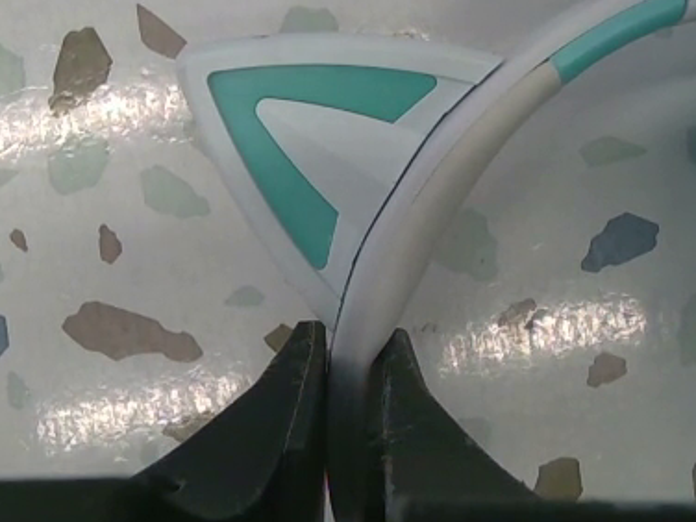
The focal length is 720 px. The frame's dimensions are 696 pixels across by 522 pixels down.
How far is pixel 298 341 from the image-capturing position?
0.124 metres

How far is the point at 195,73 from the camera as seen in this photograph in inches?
4.56

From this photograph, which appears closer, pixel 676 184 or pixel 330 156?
pixel 330 156

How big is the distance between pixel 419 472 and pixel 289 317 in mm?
94

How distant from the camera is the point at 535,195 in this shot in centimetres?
16.4

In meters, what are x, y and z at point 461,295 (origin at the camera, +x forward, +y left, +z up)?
(0.167, -0.027, -0.008)

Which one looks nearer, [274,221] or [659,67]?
[274,221]

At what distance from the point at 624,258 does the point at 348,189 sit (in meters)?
0.080

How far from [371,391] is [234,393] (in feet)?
0.206

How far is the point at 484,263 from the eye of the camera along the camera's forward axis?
6.54 inches

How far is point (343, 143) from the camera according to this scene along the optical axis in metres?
0.118

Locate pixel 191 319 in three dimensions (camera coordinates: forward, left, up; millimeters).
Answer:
(168, 35, -13)

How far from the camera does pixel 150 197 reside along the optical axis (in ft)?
0.540

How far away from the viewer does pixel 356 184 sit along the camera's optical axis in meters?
0.119

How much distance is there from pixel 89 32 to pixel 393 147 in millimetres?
84

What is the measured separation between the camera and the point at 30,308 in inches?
6.63
